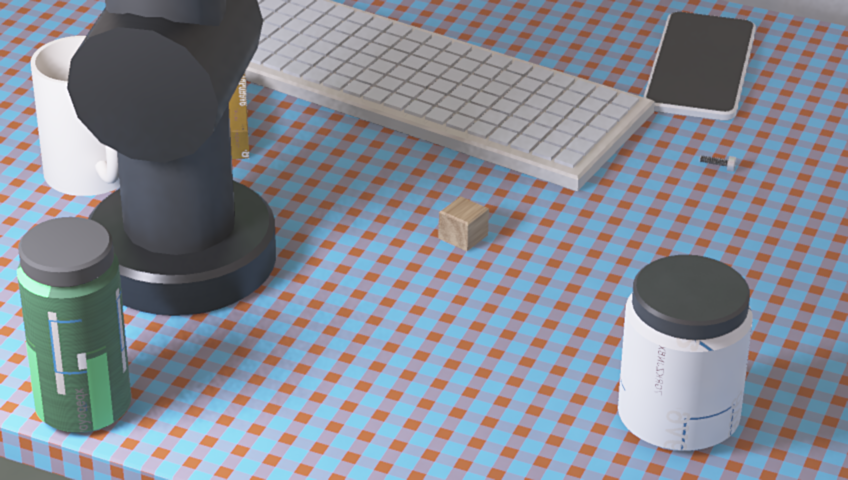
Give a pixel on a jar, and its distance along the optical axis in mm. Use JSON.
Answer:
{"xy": [74, 324], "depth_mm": 1313}

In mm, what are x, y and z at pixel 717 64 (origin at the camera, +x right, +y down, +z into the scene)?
(240, -143, 1736)

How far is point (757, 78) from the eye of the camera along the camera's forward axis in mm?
1734

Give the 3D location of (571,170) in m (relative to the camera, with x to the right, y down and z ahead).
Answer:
(0.111, -0.052, 1.597)

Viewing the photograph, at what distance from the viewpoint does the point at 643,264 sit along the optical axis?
1.525 m

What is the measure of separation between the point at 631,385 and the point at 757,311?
17.2 centimetres

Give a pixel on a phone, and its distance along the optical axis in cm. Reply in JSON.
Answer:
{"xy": [701, 65], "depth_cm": 173.4}

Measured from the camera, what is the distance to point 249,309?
1.479 metres

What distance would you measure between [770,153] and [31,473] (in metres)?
1.372

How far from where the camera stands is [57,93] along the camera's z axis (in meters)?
1.540

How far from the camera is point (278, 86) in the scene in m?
1.706

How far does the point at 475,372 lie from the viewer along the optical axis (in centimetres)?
142.4

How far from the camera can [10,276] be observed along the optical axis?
150.8 centimetres

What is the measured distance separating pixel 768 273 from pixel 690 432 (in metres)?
0.213

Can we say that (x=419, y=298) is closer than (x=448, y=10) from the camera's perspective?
Yes

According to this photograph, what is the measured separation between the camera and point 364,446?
1.363 metres

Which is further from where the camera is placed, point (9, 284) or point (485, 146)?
point (485, 146)

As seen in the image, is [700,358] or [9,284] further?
[9,284]

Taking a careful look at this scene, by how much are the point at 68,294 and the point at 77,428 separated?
0.349ft
